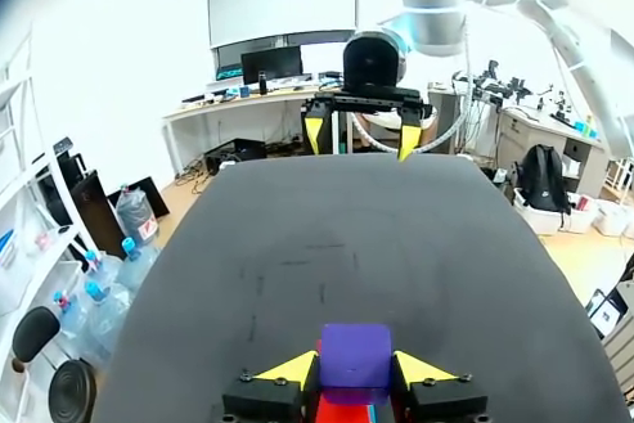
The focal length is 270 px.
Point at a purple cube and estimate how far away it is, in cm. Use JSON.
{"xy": [355, 359], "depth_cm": 10.2}
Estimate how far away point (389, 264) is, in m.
0.376
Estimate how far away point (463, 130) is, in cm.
233.8
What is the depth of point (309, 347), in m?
0.280
